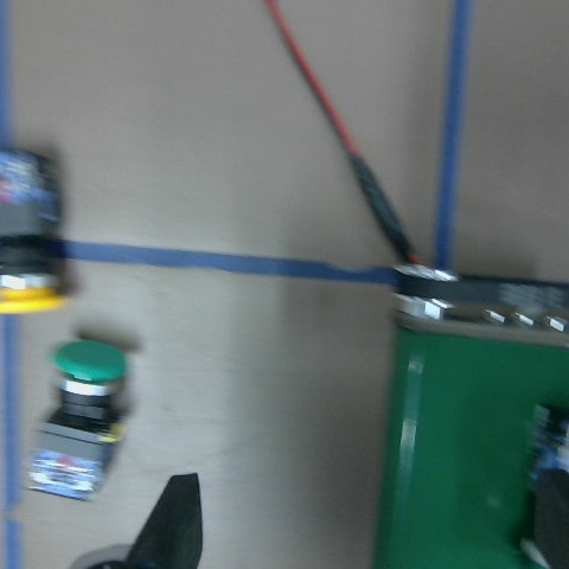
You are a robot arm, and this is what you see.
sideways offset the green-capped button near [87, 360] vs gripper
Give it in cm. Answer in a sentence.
Centering the tool tip on the green-capped button near [87, 360] calls for a sideways translation of 13.3 centimeters to the left.
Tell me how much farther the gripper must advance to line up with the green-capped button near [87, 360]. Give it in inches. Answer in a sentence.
Counting only the direction the gripper points, the green-capped button near [87, 360] is ahead of the jaw tips by 4.8 inches.
